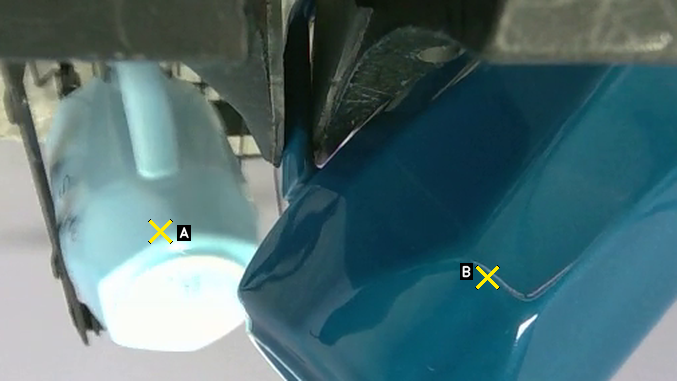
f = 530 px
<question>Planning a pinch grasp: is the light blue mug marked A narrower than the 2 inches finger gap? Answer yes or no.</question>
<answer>no</answer>
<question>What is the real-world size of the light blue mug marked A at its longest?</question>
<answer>4.3 inches</answer>
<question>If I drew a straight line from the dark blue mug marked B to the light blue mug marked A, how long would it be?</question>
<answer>4.3 inches</answer>
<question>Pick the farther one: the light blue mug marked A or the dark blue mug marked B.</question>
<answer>the light blue mug</answer>
